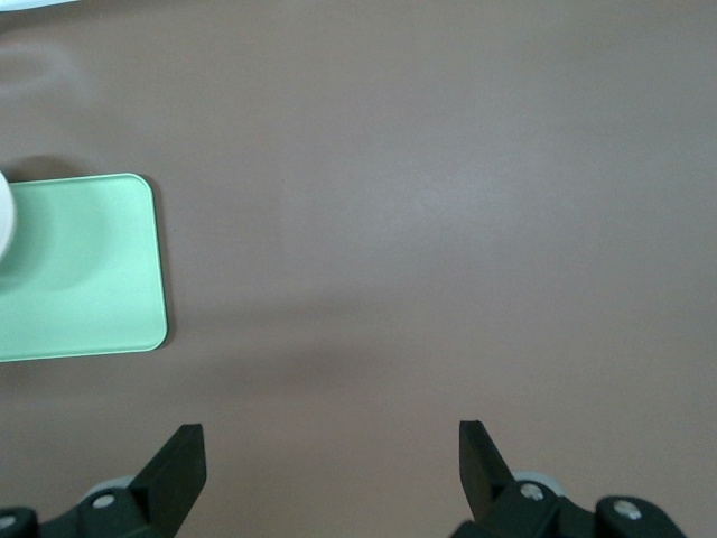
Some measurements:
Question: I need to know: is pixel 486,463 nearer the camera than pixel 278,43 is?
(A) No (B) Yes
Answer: (B)

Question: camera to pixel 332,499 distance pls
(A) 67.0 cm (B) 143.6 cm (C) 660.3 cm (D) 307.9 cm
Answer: (A)

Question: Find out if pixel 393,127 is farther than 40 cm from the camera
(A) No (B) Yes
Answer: (B)

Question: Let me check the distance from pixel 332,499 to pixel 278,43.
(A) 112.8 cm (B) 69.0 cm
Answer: (B)

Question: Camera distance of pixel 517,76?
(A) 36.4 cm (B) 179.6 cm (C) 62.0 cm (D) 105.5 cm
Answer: (C)

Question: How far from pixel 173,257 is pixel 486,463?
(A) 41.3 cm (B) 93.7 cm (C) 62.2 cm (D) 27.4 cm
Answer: (C)

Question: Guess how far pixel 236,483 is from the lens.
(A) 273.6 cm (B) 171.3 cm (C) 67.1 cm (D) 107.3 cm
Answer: (C)

